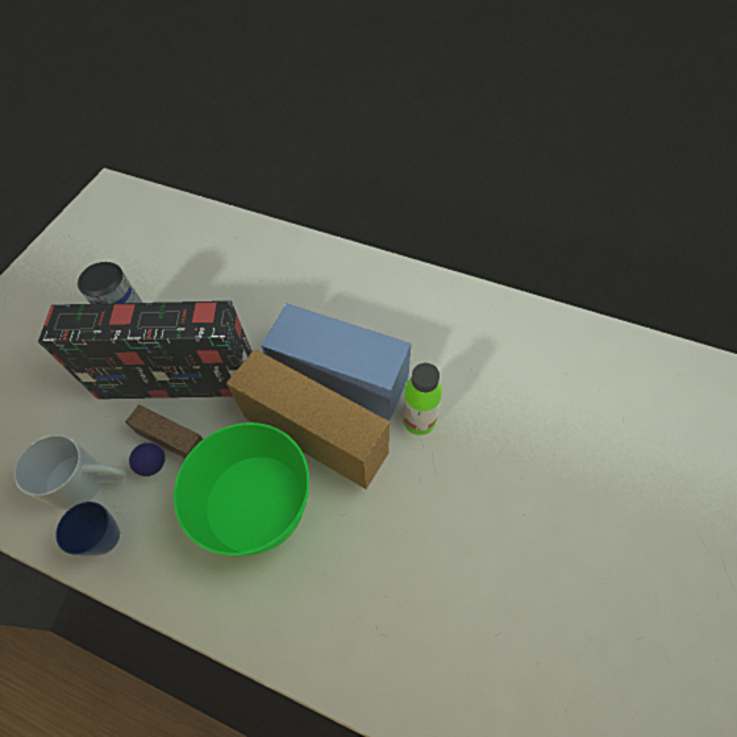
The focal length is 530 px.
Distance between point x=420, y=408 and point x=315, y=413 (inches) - 4.6 inches
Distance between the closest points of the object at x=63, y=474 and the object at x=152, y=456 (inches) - 0.3 inches
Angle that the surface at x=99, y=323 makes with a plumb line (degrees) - 90°
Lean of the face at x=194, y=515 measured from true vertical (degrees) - 12°
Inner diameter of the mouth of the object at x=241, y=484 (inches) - 5.4 inches
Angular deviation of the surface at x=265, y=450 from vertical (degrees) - 13°
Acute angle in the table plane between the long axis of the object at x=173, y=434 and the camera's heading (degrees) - 61°
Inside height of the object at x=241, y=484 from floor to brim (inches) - 2.6 inches
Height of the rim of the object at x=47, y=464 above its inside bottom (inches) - 2.3 inches
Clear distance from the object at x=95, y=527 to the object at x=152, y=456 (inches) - 2.0 inches
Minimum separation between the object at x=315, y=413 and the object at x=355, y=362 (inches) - 0.5 inches
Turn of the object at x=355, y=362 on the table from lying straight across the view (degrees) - 22°
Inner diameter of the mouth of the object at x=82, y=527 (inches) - 2.1 inches
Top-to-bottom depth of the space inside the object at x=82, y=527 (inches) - 1.5 inches
